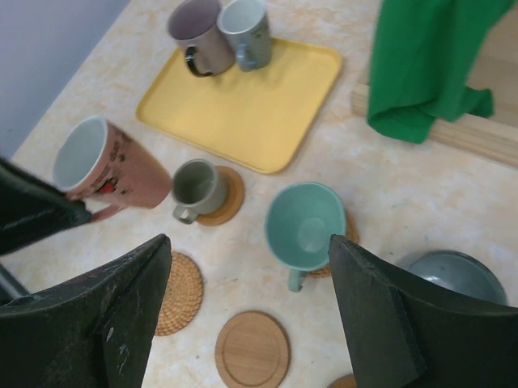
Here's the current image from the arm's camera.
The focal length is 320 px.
Question: How far is the yellow tray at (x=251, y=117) from the end of the gripper fingers?
Answer: Close to 36.4 cm.

Question: How far is the grey-blue cup at (x=244, y=19) from the end of the gripper fingers?
Answer: Close to 42.3 cm.

Question: How far is the grey cup at (x=198, y=183) from the end of the gripper fingers?
Answer: Close to 31.0 cm.

Question: How far is the wooden coaster at (x=252, y=345) from the end of the gripper fingers?
Answer: Close to 26.2 cm.

